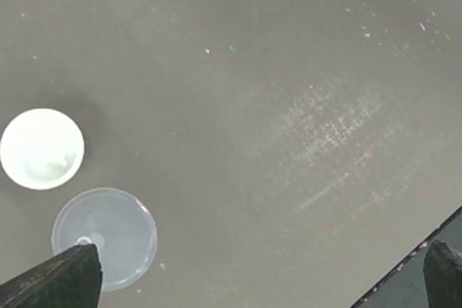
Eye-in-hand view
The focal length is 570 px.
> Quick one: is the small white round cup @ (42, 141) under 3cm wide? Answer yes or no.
No.
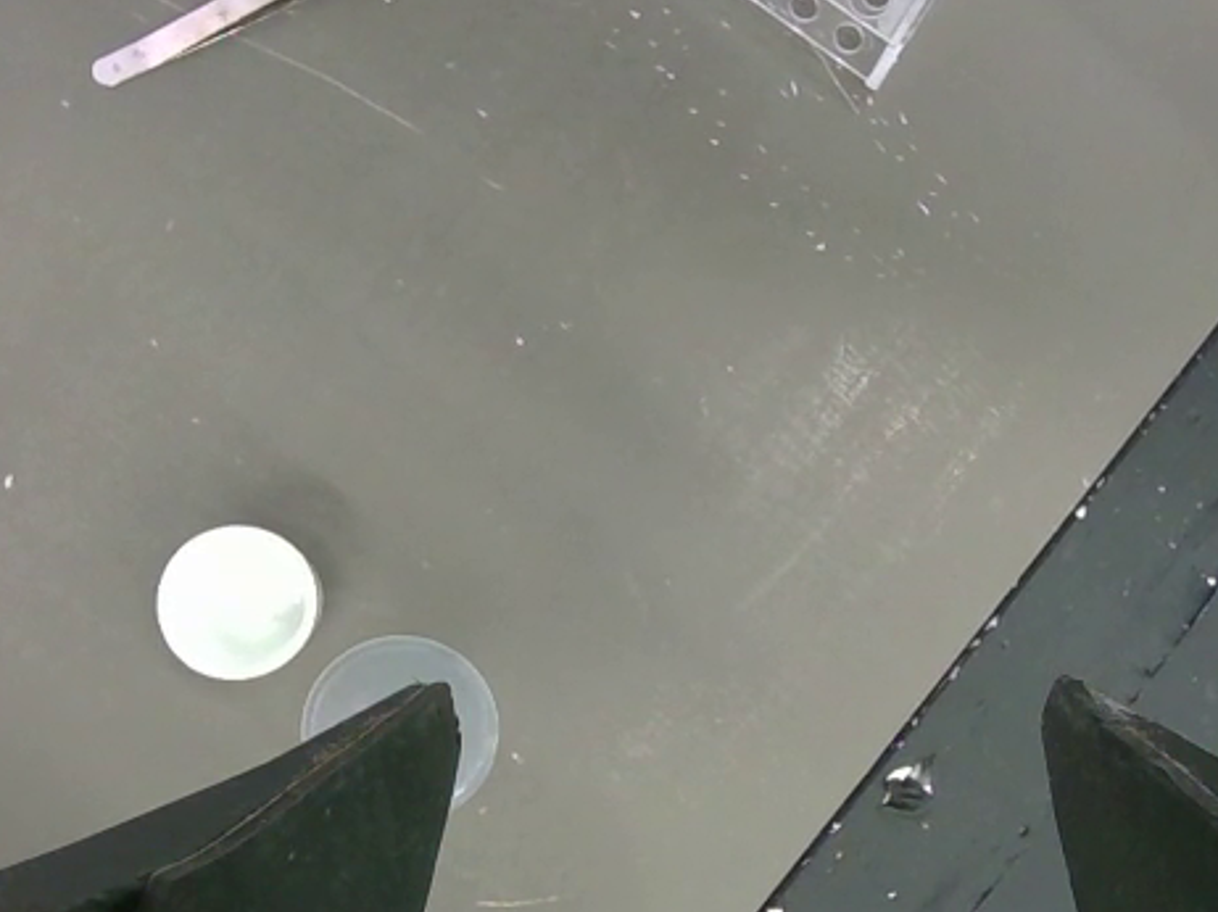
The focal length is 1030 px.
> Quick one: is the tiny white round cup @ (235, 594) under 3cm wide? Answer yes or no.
No.
